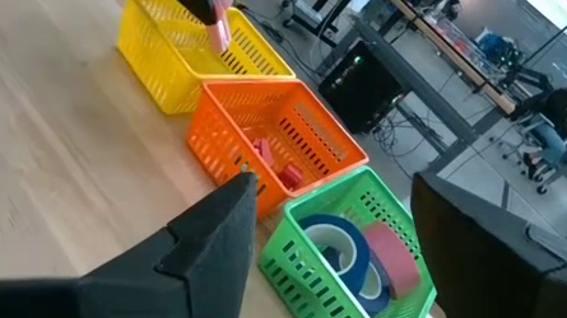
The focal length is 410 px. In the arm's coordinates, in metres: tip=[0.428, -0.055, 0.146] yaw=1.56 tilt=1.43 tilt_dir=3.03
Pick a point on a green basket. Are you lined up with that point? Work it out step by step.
Green basket: pixel (324, 283)
Where the gripper would land, going straight down: below the picture
Offset right in the picture ≈ 0.086 m
Offset up in the picture ≈ 0.086 m
Picture right, in the arm's axes = (cos(yaw), sin(yaw)) = (cos(1.56), sin(1.56)) = (0.011, 1.000)
Picture up, in the arm's axes = (-sin(yaw), cos(yaw)) = (-1.000, 0.011)
Move = offset right × picture right + offset up × picture up = 0.086 × (0.011, 1.000) + 0.086 × (-1.000, 0.011) = (-0.085, 0.087) m
Target = tip + move = (0.428, -0.055) + (-0.085, 0.087) = (0.343, 0.032) m
Distance to move = √((-0.085)² + 0.087²) = 0.122 m
Lined up (within 0.02 m)? 0.122 ≥ 0.02, so no
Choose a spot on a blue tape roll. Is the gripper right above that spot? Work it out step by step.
Blue tape roll: pixel (339, 244)
Where the gripper would land, going straight down: below the picture
Offset right in the picture ≈ 0.107 m
Offset up in the picture ≈ 0.132 m
Picture right, in the arm's axes = (cos(yaw), sin(yaw)) = (cos(1.56), sin(1.56)) = (0.011, 1.000)
Picture up, in the arm's axes = (-sin(yaw), cos(yaw)) = (-1.000, 0.011)
Move = offset right × picture right + offset up × picture up = 0.107 × (0.011, 1.000) + 0.132 × (-1.000, 0.011) = (-0.131, 0.108) m
Target = tip + move = (0.428, -0.055) + (-0.131, 0.108) = (0.297, 0.053) m
Distance to move = √((-0.131)² + 0.108²) = 0.170 m
Lined up (within 0.02 m)? 0.170 ≥ 0.02, so no
